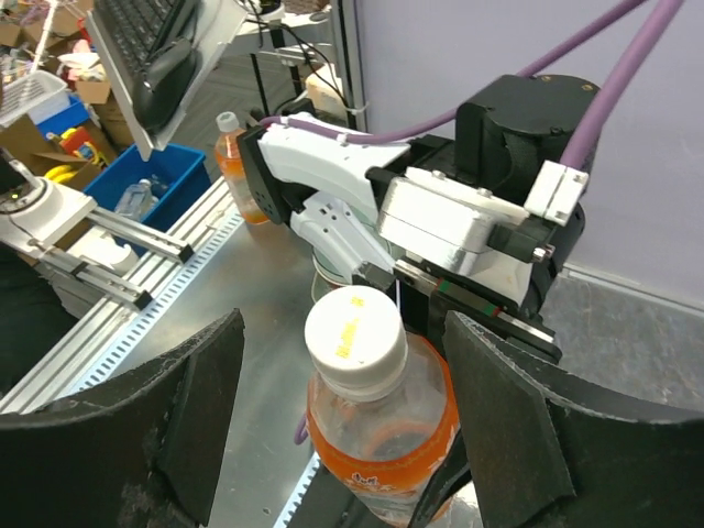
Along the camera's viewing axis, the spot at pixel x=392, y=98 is 667 mm out.
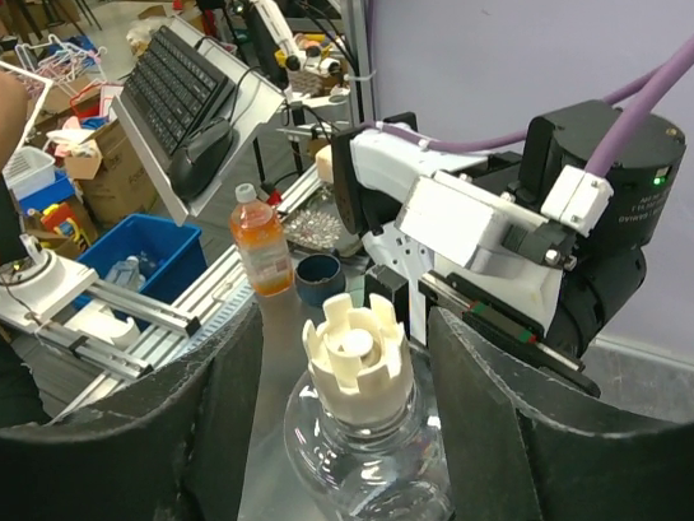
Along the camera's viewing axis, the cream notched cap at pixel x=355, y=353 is 142 mm out.
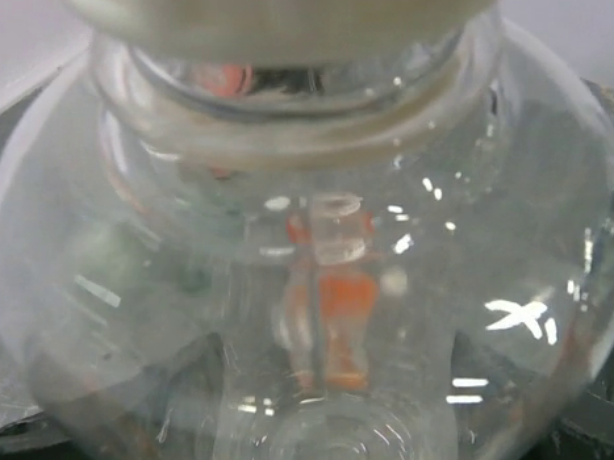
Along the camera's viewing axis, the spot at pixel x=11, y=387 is 462 mm out.
